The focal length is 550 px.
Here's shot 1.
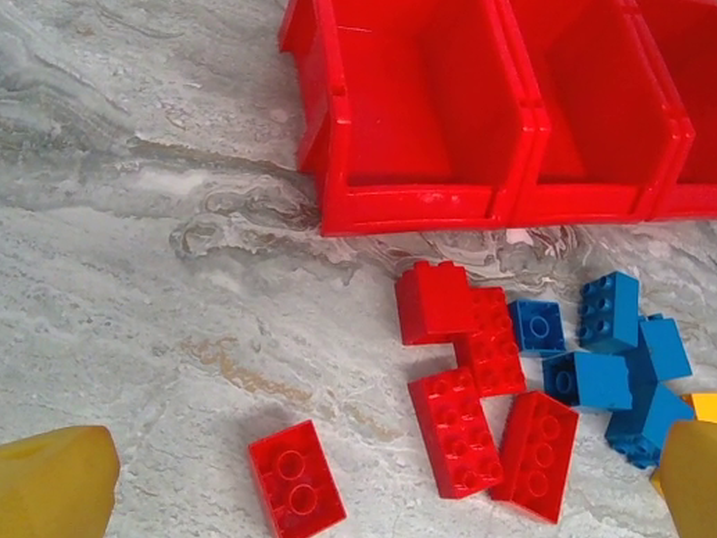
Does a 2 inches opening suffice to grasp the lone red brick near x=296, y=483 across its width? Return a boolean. True
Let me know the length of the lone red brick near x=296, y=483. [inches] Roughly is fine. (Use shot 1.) I'd guess 2 inches.
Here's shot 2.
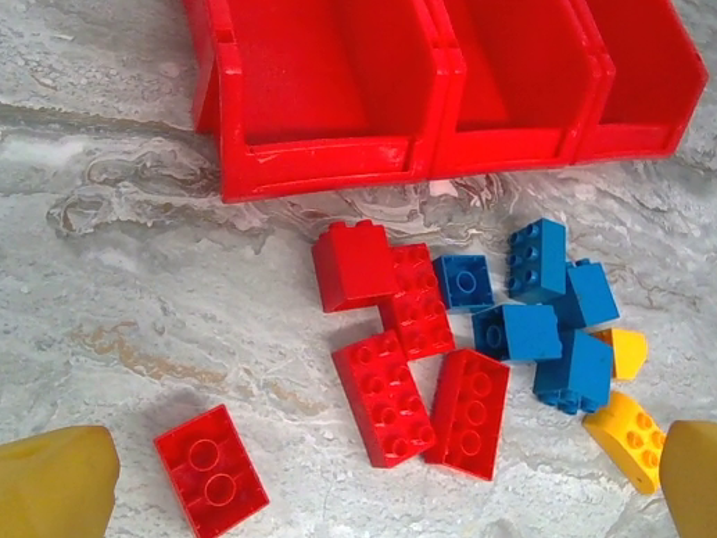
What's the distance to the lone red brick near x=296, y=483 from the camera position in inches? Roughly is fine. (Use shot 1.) I'd estimate 10 inches.
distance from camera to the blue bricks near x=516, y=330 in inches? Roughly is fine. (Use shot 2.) 12 inches from the camera.
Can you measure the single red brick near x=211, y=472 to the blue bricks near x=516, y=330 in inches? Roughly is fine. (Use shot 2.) I'd say 7 inches.
